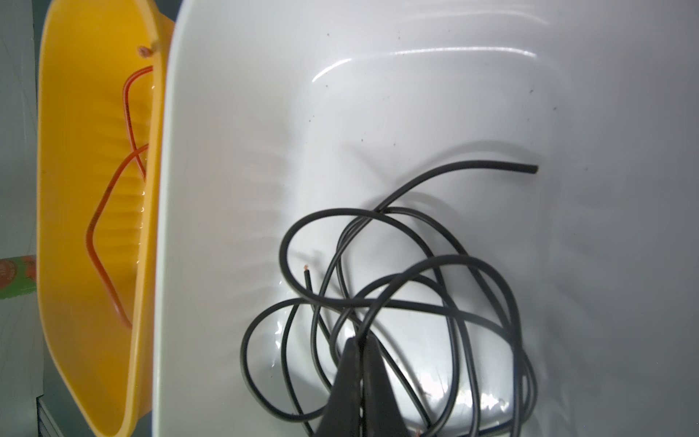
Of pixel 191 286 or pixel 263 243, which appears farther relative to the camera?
pixel 263 243

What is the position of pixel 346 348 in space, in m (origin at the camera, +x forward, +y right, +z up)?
(0.085, -0.005, -0.045)

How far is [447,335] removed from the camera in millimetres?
112

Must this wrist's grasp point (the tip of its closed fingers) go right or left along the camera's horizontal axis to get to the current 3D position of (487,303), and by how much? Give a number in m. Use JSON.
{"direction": "right", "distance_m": 0.054}

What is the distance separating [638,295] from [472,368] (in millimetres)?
63

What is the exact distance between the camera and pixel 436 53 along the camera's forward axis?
10.3 centimetres

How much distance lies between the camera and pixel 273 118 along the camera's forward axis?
12.8 cm

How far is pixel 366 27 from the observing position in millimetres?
103

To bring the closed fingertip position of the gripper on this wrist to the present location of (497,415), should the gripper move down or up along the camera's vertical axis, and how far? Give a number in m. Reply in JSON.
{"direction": "down", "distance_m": 0.030}

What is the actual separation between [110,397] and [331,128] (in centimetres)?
22.9

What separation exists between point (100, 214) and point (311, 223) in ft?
0.686

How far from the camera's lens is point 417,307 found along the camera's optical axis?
11.4cm

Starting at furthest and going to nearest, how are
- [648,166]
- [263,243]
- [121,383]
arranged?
1. [121,383]
2. [263,243]
3. [648,166]

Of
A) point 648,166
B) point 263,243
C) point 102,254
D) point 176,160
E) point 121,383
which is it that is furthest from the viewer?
point 102,254

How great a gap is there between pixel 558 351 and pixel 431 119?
0.097 meters

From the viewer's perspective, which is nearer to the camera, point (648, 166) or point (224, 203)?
point (648, 166)

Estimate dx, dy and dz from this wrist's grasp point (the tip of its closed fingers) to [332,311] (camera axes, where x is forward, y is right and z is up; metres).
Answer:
(0.044, -0.015, -0.003)

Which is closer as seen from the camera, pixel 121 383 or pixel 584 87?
pixel 584 87

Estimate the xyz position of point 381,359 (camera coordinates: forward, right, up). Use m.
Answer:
(0.080, 0.006, -0.045)

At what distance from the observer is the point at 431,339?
11.6cm

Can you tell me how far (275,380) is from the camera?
0.513ft

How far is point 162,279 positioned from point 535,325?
0.154 meters

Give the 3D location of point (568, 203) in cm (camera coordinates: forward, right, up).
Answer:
(8.5, 7.2, 0.2)

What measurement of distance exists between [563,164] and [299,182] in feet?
0.397

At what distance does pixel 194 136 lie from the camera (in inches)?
4.11

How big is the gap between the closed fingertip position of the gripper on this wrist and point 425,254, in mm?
48

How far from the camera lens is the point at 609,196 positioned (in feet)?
0.271
